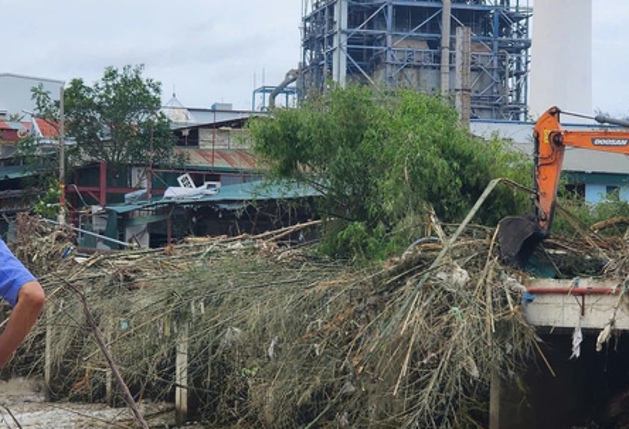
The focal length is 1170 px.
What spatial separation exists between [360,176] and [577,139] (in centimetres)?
557

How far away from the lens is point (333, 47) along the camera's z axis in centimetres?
6513

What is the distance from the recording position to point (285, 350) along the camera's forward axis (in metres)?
15.8

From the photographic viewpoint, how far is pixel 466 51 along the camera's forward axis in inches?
980

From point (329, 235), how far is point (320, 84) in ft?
147

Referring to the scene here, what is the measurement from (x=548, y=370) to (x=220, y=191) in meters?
18.3

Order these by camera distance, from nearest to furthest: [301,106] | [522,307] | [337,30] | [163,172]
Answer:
[522,307], [301,106], [163,172], [337,30]

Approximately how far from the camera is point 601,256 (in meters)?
16.3

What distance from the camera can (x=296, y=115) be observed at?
74.0ft

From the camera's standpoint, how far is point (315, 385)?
1508cm

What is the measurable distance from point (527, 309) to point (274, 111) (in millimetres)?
9890

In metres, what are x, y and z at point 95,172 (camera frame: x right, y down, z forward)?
(-7.44, -1.45, 39.88)

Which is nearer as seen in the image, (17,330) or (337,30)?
(17,330)

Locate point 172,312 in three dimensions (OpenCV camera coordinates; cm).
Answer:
(-219, 150, 1805)

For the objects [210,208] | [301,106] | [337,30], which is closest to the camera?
[301,106]

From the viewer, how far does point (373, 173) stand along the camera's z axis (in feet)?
70.6

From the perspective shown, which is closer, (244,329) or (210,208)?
(244,329)

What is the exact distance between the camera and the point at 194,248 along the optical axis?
21.3 meters

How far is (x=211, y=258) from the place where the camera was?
1989 cm

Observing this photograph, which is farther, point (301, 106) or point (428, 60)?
point (428, 60)

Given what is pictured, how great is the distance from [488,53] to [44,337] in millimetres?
46582

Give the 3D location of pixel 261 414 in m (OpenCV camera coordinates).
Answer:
(-0.75, 2.81, 16.52)

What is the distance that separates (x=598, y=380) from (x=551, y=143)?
3.49 metres
